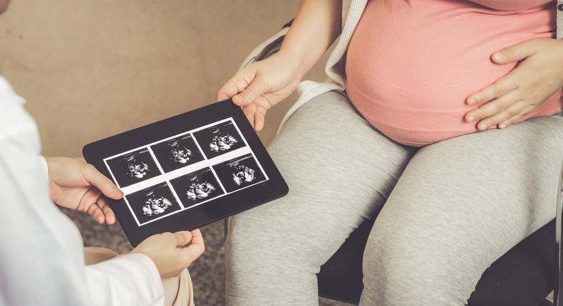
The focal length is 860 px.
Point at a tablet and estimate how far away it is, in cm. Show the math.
Location: (187, 170)
Opposite edges: (100, 171), (271, 159)
Size in pixels = sqrt((271 - 100)**2 + (171 - 159)**2) = 171 px
True size ~ 24.5 cm
Distance from the camera = focal length * true size / size in pixels = 860 * 24.5 / 171 = 123.2 cm
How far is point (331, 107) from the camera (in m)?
1.34
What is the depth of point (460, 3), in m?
1.24
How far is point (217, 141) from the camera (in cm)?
124.8
